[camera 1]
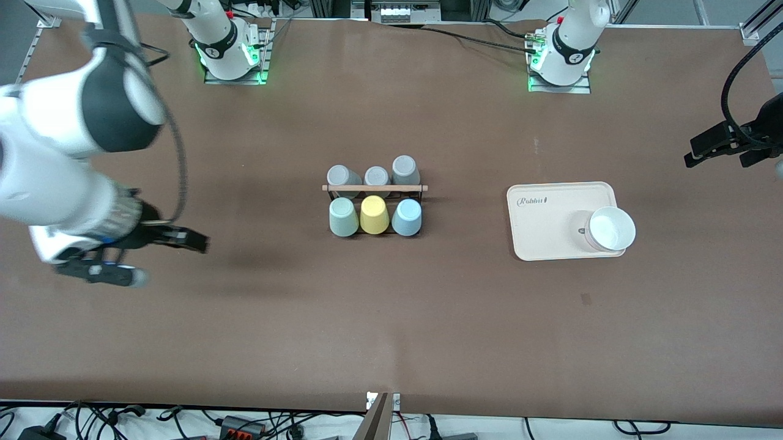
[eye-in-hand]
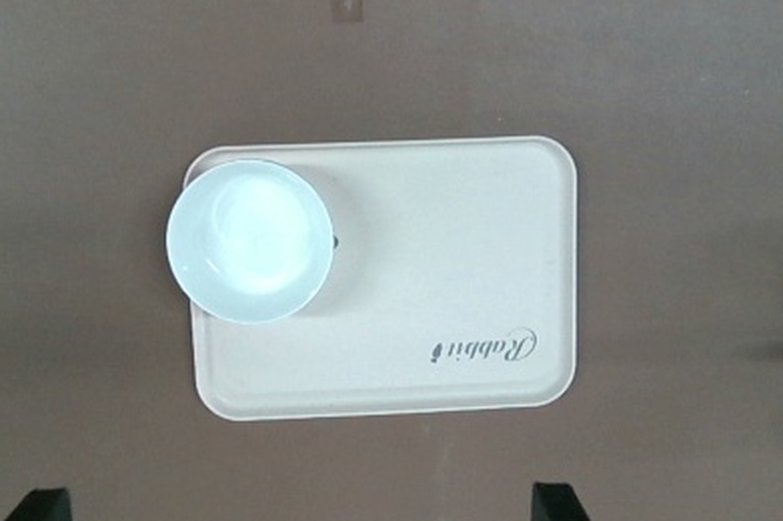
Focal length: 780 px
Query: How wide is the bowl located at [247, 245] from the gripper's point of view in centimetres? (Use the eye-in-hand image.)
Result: about 12.1 cm
